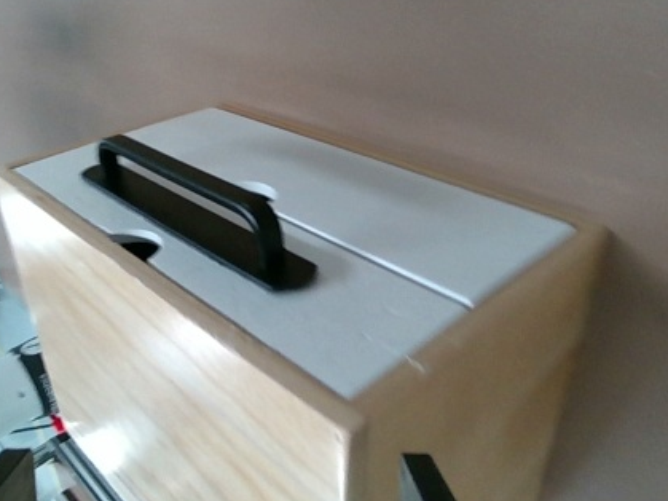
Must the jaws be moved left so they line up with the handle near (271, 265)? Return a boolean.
false
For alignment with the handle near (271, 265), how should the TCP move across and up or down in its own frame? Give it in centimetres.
right by 1.6 cm, up by 3.3 cm
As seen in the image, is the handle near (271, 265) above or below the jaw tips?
above
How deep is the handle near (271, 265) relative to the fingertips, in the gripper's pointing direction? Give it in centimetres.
13.1 cm
